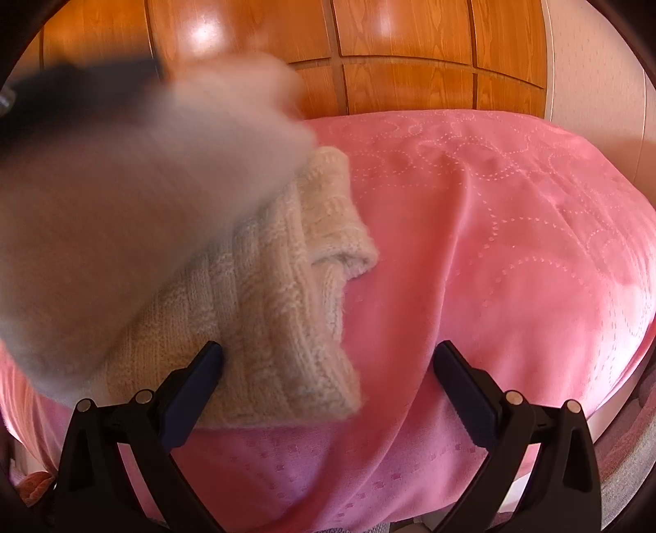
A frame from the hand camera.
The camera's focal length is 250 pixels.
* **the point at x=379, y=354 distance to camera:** 118 mm
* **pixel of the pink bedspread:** x=492, y=254
